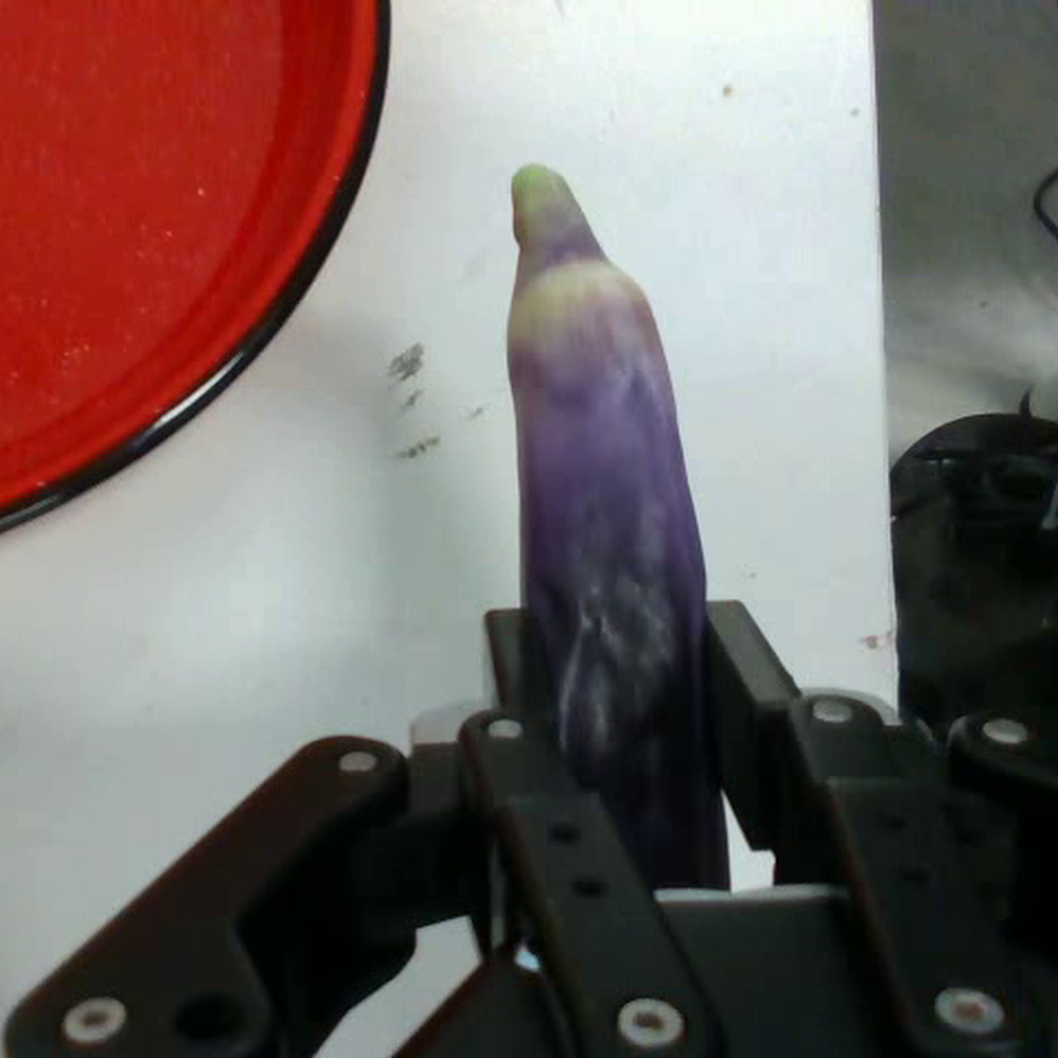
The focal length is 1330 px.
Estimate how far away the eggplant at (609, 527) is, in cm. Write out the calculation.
Actual span ≈ 2.5 cm
Edge pixels: (520, 535), (695, 521)
Span in pixels = √((695 − 520)² + (535 − 521)²) = 176 px
Depth = focal length × actual span ÷ span in pixels = 1330 × 2.5 ÷ 176 = 18.9 cm
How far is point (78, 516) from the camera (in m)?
0.284
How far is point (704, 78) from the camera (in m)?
0.327
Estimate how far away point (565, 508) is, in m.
0.189
